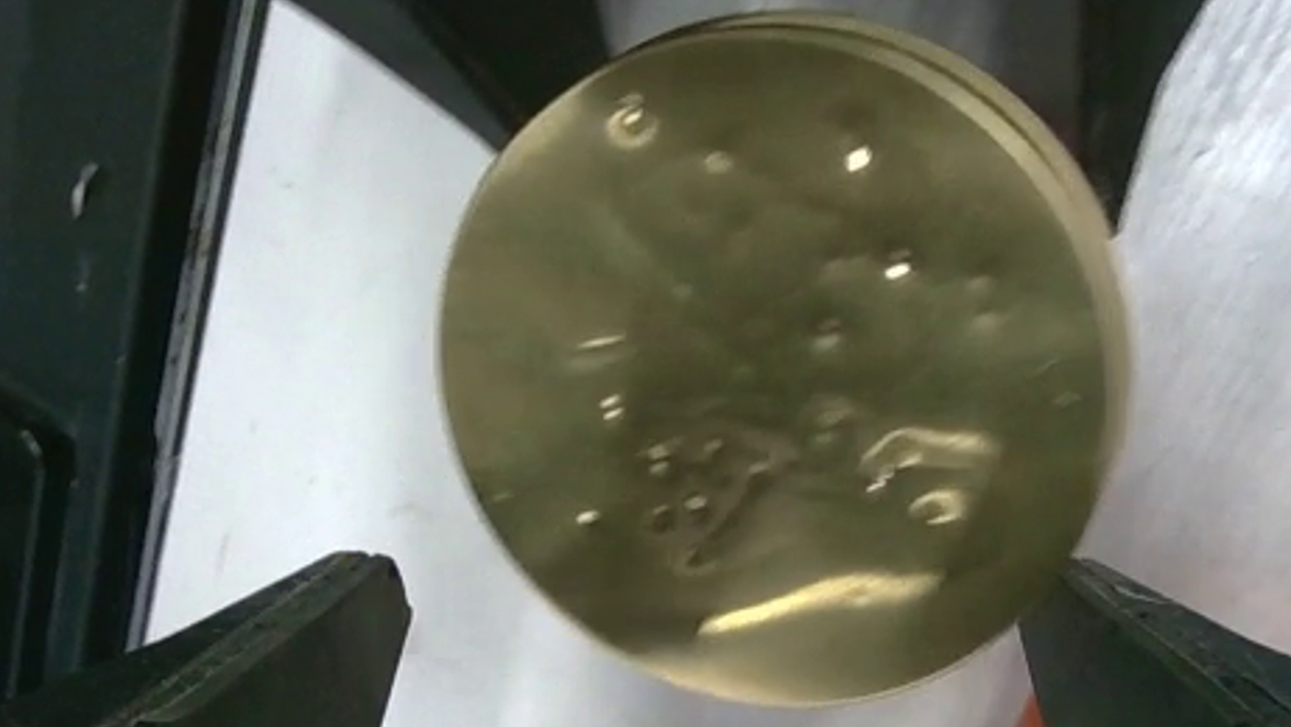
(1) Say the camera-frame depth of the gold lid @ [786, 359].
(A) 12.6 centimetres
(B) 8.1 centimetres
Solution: A
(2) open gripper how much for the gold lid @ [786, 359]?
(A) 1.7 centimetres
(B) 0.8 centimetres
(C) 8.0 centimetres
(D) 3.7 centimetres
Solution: C
